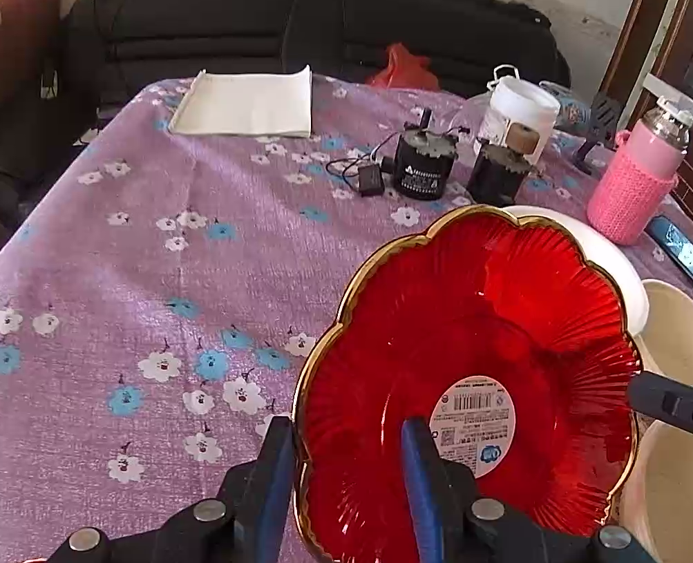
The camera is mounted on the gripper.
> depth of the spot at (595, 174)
Approximately 56.0 centimeters
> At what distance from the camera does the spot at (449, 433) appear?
Approximately 15.8 centimeters
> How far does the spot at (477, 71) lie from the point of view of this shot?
Approximately 133.1 centimeters
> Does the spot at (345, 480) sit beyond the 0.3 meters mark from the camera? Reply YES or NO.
NO
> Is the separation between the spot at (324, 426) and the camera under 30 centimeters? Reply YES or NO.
YES
